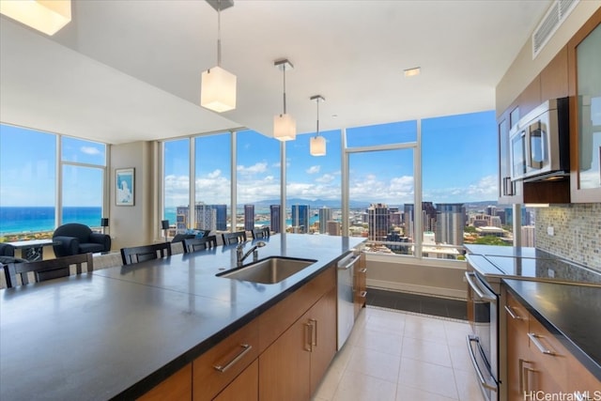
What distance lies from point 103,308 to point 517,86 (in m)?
3.38

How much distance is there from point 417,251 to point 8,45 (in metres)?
5.54

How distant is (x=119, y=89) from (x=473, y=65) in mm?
4290

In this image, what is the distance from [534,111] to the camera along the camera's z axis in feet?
5.27

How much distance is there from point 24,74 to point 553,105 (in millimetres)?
5064

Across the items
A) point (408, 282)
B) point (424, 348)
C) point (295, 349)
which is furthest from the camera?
point (408, 282)

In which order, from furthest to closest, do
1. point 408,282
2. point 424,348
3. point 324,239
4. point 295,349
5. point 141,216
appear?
point 141,216 > point 408,282 > point 324,239 > point 424,348 > point 295,349

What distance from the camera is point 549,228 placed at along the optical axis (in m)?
2.32

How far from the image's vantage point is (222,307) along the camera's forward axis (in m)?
1.13

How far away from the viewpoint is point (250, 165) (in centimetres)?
570

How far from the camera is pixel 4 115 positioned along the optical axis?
4.63m

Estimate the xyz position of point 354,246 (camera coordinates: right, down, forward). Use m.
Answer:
(0.59, 0.50, 2.85)

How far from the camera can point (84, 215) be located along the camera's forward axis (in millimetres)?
6551

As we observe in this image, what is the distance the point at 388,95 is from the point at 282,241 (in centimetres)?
223

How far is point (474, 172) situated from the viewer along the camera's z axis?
3865mm

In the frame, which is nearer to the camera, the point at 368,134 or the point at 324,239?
the point at 324,239

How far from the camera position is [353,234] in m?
4.79

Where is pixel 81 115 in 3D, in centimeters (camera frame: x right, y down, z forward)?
(-395, -152, 471)

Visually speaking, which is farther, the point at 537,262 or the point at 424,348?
the point at 424,348

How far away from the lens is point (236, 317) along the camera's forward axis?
40.5 inches

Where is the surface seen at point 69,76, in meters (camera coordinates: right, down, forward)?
(-2.80, -1.51, 3.18)

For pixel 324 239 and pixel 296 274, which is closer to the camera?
pixel 296 274

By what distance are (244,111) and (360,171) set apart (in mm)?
2256
